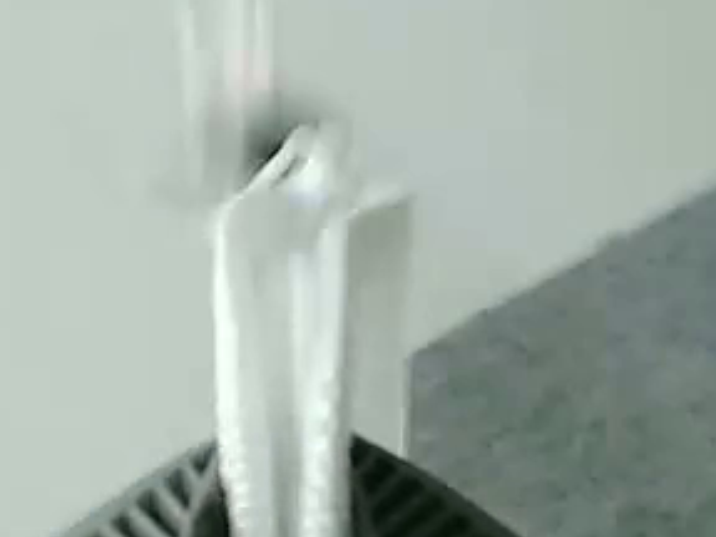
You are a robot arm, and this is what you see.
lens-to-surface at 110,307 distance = 528 millimetres
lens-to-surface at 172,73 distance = 500 millimetres
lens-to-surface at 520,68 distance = 554 millimetres
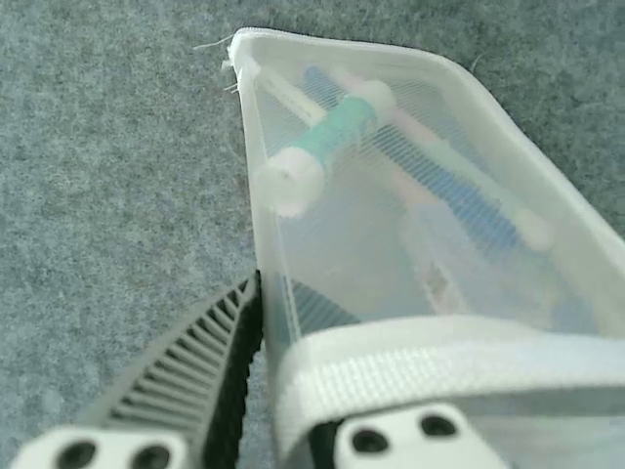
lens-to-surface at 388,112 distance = 207 millimetres
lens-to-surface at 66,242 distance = 254 millimetres
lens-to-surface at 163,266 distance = 260 millimetres
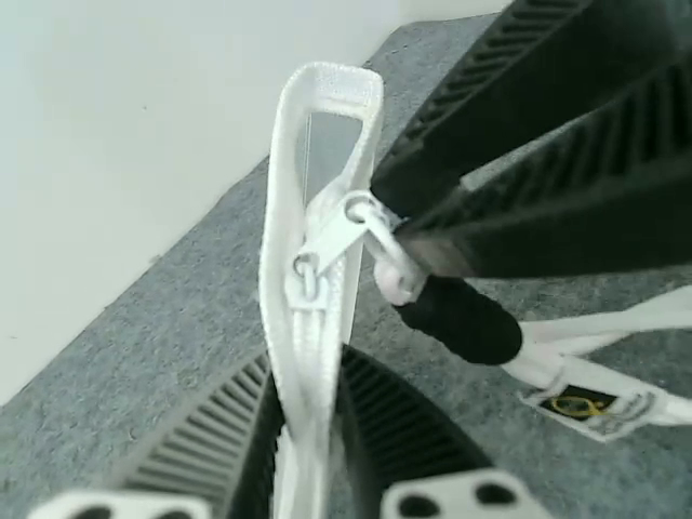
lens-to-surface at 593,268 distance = 65 millimetres
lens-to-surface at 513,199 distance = 73 millimetres
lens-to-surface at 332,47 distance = 732 millimetres
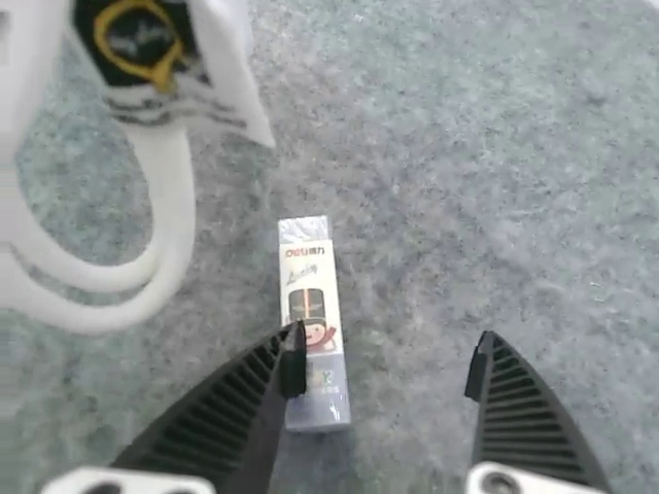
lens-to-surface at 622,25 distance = 268 millimetres
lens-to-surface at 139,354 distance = 137 millimetres
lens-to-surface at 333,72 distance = 209 millimetres
